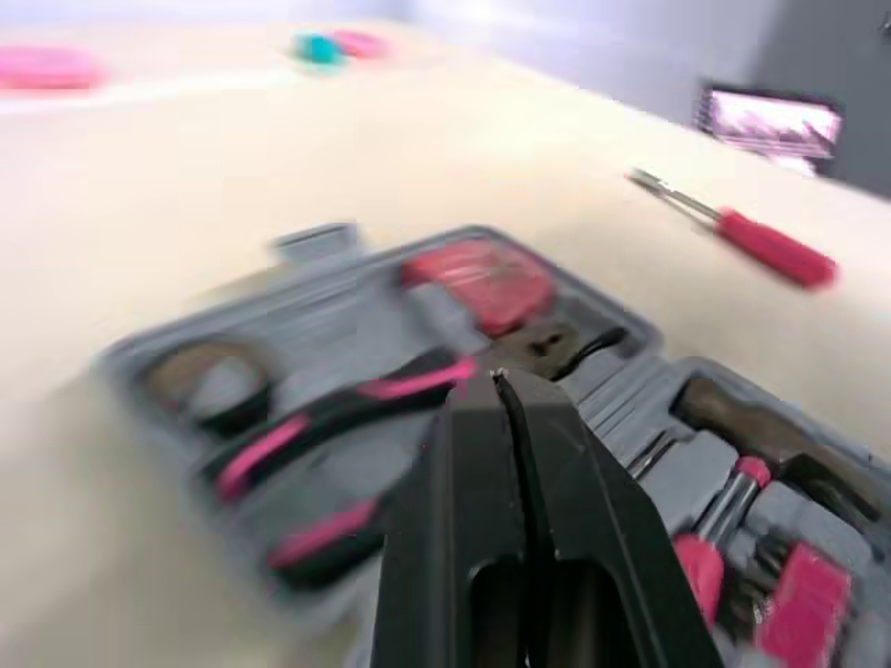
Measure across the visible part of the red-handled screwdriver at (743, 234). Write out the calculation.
Actual size ≈ 17.3 cm
Edges: (628, 175), (832, 280)
Size in pixels = √((832 − 628)² + (280 − 175)²) = 229 px
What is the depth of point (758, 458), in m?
0.19
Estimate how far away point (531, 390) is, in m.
0.08
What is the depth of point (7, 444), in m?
0.17
